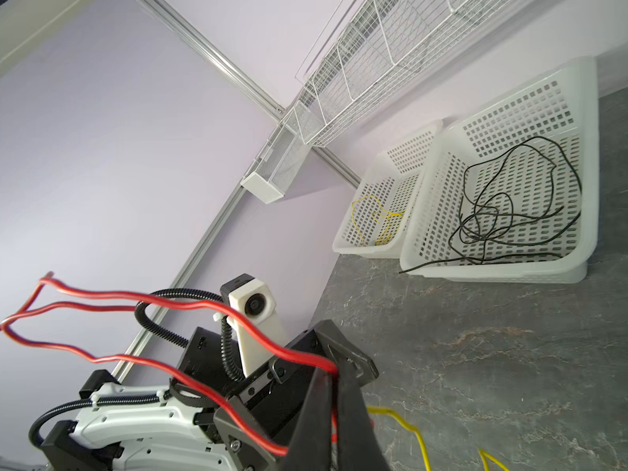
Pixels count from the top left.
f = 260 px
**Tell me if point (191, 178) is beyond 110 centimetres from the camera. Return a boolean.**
false

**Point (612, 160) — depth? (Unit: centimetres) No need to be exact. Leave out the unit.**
35

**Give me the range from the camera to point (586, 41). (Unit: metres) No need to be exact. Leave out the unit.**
0.40

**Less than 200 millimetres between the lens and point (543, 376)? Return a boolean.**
false

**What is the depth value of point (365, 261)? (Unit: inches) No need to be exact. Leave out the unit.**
30

